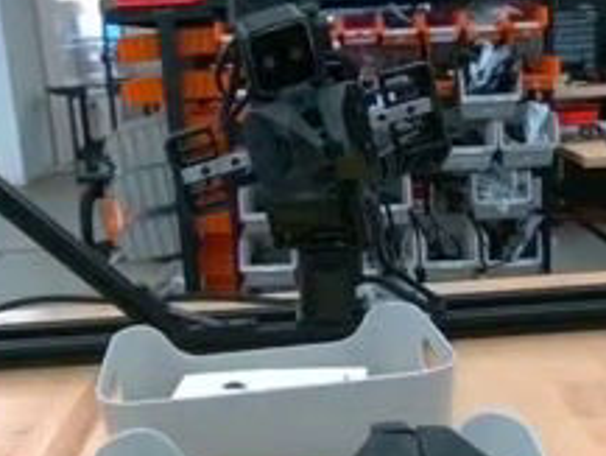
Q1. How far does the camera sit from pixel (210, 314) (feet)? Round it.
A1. 3 ft

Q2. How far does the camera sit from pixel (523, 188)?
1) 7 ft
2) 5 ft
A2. 1

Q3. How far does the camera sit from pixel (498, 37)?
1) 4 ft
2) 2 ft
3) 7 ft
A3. 3

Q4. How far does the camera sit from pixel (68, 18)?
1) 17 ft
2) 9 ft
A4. 1

